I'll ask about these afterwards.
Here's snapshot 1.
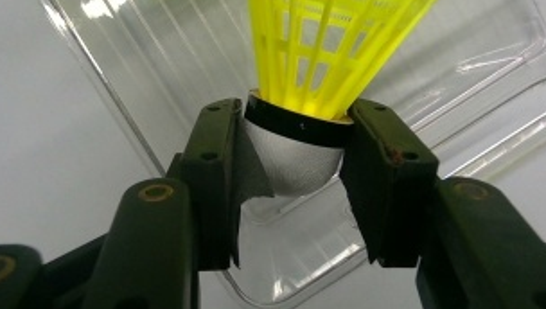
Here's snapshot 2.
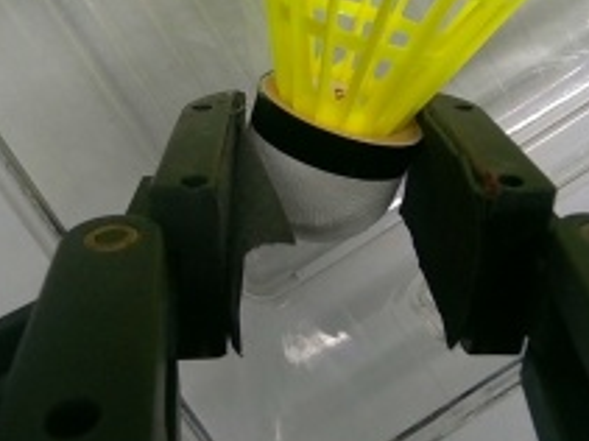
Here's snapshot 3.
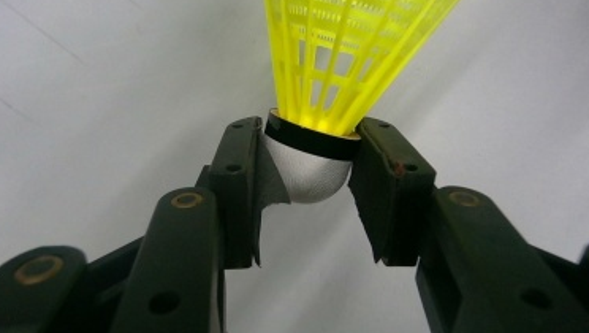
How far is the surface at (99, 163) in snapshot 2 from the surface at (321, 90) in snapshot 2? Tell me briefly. About 6.9 cm, straight-line.
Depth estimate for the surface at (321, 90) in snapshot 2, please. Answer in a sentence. I'd say 9.4 cm.
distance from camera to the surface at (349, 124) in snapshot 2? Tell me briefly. 9.7 cm from the camera.
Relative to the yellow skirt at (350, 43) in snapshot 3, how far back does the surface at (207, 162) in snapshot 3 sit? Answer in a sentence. Depth difference is 5.1 cm.
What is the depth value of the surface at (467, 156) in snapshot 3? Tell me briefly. Maybe 15.6 cm.
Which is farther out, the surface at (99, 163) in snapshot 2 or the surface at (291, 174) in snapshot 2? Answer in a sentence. The surface at (99, 163) in snapshot 2 is further.
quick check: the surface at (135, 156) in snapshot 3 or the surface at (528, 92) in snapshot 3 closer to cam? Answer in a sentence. The surface at (135, 156) in snapshot 3 is nearer.
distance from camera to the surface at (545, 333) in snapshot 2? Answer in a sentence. Its depth is about 7.9 cm.
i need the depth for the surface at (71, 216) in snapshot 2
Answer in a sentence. It's 14.3 cm away.
